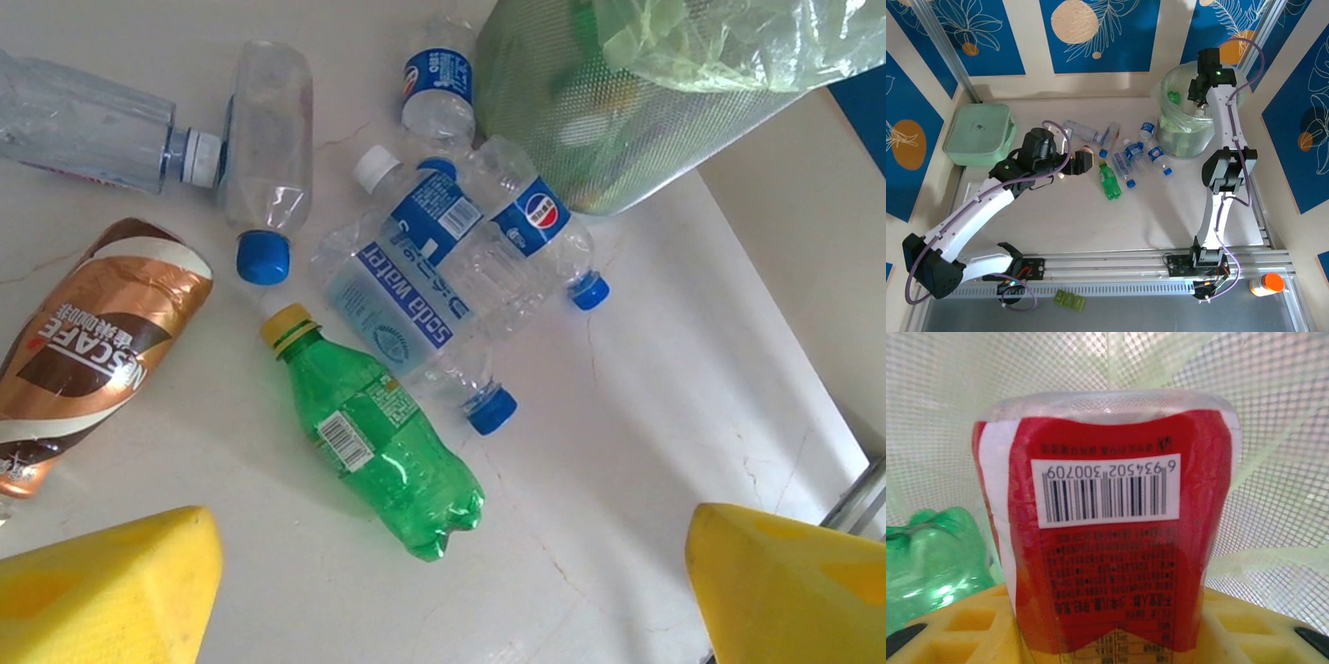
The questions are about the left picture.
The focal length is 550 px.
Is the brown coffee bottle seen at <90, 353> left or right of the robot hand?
left
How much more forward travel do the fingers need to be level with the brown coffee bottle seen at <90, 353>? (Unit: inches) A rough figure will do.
approximately 6 inches
